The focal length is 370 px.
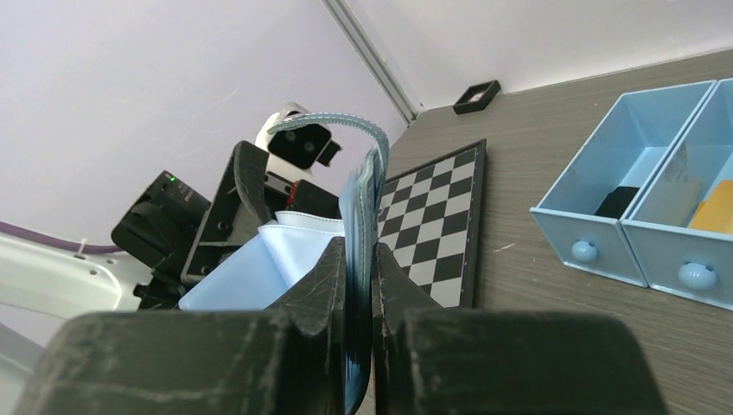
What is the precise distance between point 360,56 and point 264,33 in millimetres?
222

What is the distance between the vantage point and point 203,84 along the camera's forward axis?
27.17 inches

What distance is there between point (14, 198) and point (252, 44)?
0.47 m

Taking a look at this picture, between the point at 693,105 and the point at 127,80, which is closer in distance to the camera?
the point at 693,105

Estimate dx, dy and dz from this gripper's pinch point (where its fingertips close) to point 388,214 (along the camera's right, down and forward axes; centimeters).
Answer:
(3.4, -0.7, 42.8)

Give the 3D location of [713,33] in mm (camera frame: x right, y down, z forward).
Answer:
(410, -208, 442)

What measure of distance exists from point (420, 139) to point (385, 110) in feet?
0.62

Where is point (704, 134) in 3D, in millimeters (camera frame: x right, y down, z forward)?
(269, -59, 296)

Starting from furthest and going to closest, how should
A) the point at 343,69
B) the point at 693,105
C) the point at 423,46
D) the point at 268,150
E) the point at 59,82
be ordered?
1. the point at 343,69
2. the point at 423,46
3. the point at 59,82
4. the point at 693,105
5. the point at 268,150

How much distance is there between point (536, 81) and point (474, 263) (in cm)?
41.6

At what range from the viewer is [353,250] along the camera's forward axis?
114mm

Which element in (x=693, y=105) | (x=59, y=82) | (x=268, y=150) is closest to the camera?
(x=268, y=150)

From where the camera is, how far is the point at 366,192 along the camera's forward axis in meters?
0.12

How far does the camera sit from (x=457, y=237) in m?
0.44

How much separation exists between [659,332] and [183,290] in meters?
0.37

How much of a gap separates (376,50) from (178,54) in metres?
0.41

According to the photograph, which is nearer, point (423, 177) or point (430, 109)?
point (423, 177)

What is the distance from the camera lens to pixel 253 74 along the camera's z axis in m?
0.74

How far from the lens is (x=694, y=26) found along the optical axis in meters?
0.45

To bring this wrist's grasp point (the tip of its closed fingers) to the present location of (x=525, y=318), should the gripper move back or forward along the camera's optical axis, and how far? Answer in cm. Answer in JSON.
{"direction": "back", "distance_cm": 11.6}

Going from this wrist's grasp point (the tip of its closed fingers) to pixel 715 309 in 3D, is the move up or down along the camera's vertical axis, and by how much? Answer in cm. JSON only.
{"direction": "down", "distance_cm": 5.3}

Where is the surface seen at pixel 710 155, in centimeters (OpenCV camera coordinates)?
(28.1, -4.4, 30.4)

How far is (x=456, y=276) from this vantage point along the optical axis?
1.303 feet

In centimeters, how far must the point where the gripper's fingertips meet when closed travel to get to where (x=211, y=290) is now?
7.8

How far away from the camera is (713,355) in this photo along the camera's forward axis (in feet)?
0.78

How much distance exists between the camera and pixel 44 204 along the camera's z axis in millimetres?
580
